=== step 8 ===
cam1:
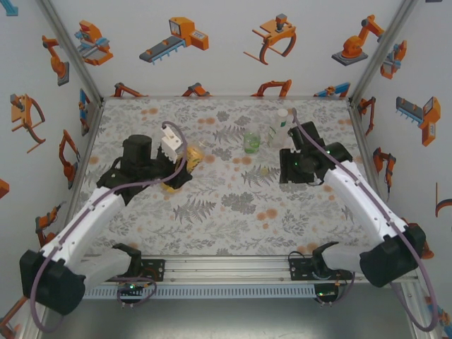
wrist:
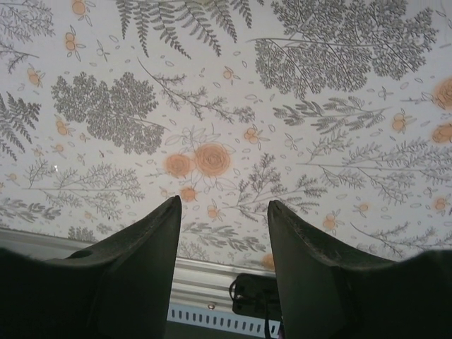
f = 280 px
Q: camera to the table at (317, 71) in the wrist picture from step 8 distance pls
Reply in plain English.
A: In camera coordinates, the table at (317, 71) in the wrist picture from step 8 has a depth of 262 mm.
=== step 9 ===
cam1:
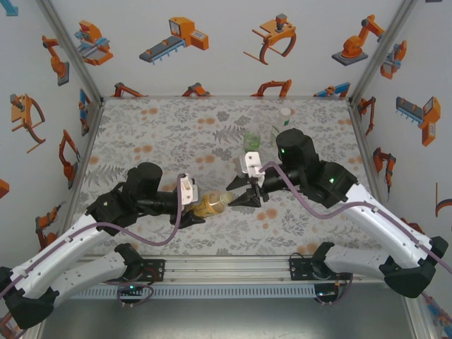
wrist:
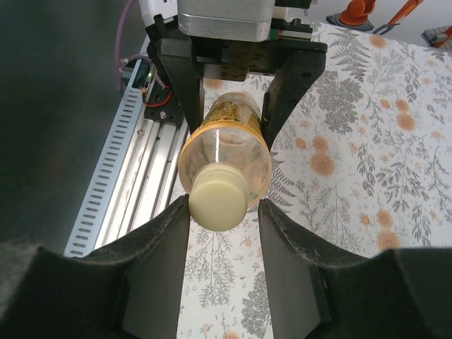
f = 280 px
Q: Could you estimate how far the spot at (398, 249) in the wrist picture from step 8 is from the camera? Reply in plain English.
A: The spot at (398, 249) in the wrist picture from step 8 appears at a camera distance of 330 mm.
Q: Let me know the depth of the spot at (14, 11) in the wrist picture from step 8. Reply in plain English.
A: Along the camera's viewing axis, the spot at (14, 11) in the wrist picture from step 8 is 274 mm out.
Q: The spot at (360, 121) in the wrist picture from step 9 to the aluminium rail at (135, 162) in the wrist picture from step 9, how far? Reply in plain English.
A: The estimated distance from the aluminium rail at (135, 162) in the wrist picture from step 9 to the spot at (360, 121) in the wrist picture from step 9 is 443 mm.
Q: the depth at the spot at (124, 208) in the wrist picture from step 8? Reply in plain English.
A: The spot at (124, 208) in the wrist picture from step 8 lies at roughly 357 mm from the camera.
